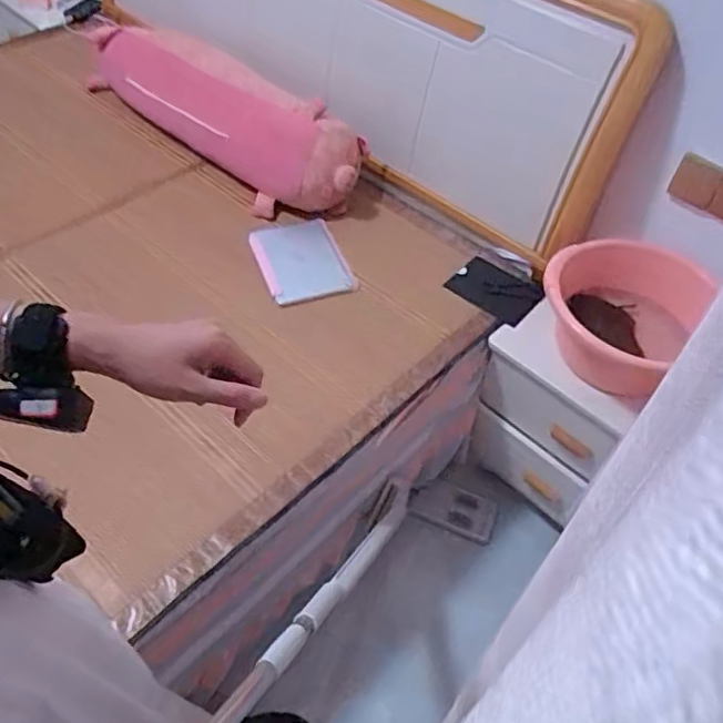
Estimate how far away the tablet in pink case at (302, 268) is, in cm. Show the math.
Endpoints: (260, 270), (341, 252)
True span ≈ 18.7 cm
Span in pixels = √((341 - 260)² + (270 - 252)²) = 83 px
Focal length ≈ 660 px
Depth = focal length · true span / span in pixels = 660 · 18.7 / 83 = 148.7 cm
